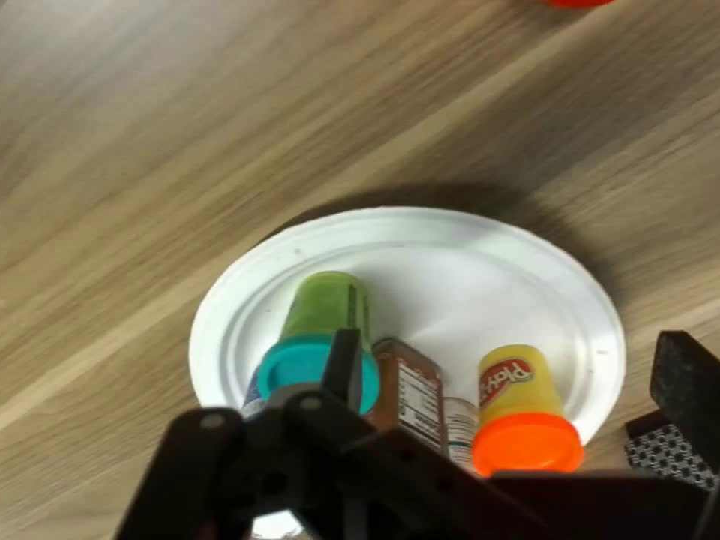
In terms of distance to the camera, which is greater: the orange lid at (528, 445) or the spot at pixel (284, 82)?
orange lid at (528, 445)
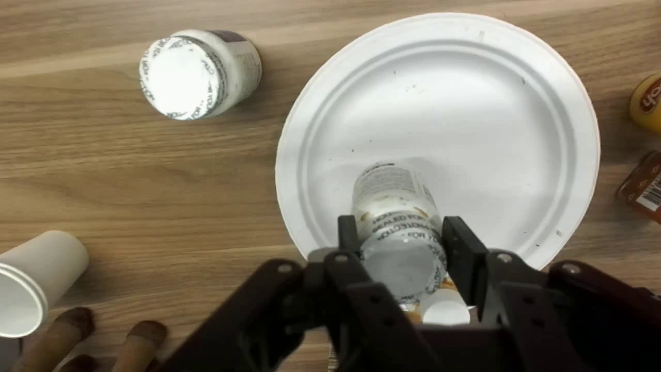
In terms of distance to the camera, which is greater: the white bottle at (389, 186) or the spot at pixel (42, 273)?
spot at pixel (42, 273)
